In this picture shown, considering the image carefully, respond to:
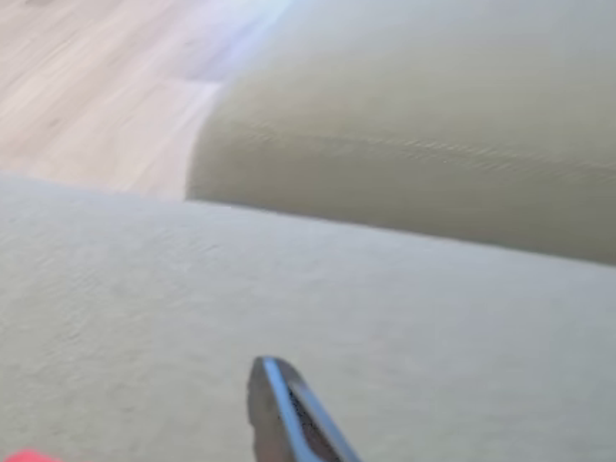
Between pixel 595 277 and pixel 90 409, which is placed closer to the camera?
pixel 90 409

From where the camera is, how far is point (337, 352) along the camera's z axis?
31.4 cm

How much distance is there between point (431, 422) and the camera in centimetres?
28.3

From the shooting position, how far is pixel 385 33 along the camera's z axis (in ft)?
1.995

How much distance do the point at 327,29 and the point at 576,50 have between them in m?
0.184

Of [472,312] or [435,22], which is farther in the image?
[435,22]

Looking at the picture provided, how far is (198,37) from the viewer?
1.525 metres

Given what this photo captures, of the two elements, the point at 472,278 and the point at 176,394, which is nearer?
the point at 176,394

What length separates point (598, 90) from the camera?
0.533 meters

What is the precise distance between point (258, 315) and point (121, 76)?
1190mm

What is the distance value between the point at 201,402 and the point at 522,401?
0.396ft

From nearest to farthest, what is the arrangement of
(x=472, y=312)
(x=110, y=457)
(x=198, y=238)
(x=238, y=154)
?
1. (x=110, y=457)
2. (x=472, y=312)
3. (x=198, y=238)
4. (x=238, y=154)

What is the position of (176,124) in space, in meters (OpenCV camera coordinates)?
(-0.229, -0.189, 1.257)

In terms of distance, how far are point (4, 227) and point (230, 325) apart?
17.5 centimetres

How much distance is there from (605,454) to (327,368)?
100 mm

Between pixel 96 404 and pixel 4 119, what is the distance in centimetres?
119.1

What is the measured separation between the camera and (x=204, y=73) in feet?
4.575

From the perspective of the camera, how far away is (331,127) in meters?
0.555

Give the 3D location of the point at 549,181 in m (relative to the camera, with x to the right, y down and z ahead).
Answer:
(0.147, -0.029, 0.515)

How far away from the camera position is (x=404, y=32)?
60.5 centimetres

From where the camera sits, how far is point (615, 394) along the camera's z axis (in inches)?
11.66

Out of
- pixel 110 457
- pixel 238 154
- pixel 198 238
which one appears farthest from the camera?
pixel 238 154

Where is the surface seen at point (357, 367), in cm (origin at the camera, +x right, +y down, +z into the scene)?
(2.0, 5.7, 30.7)
